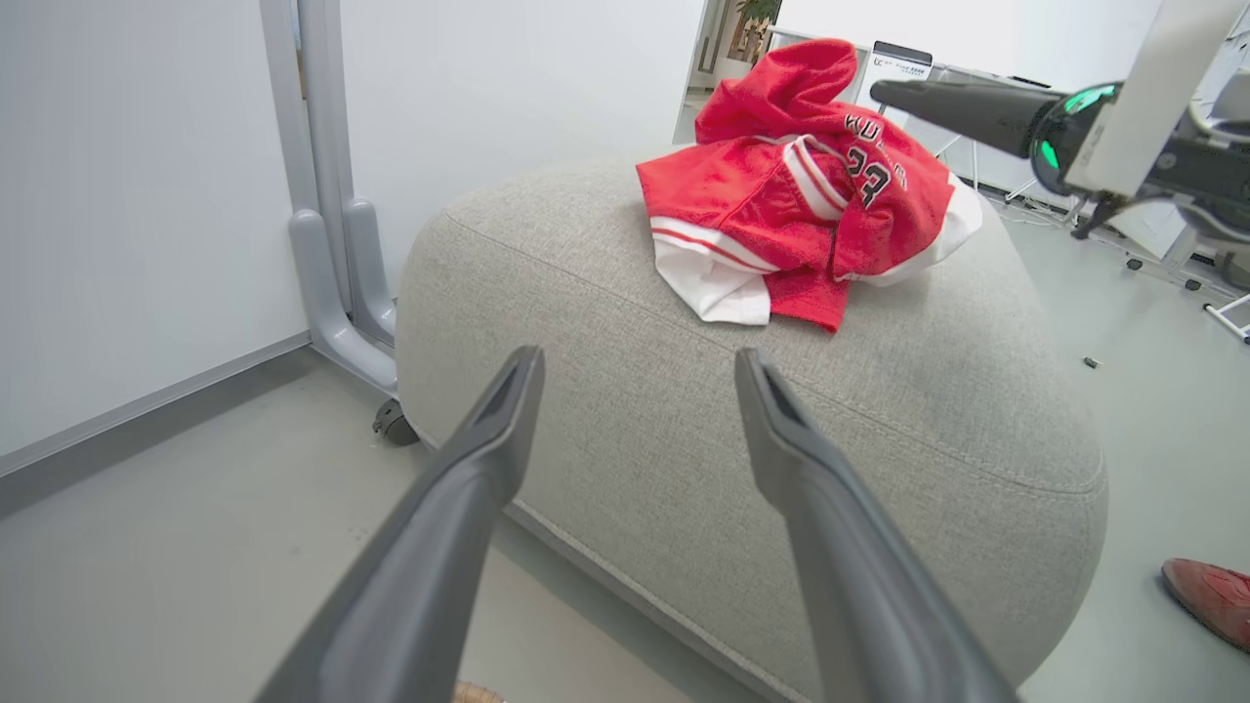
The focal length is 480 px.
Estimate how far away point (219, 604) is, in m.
0.396
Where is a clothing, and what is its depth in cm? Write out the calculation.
Position in the image: (809, 203)
Opposite edges: (682, 296), (890, 123)
Apparent size = sqrt((890 - 682)**2 + (296 - 123)**2) = 271 px
Physical size ~ 16.4 cm
Distance = focal length * physical size / apparent size = 480 * 16.4 / 271 = 29.0 cm
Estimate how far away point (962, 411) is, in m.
0.264
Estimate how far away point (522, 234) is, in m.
0.364
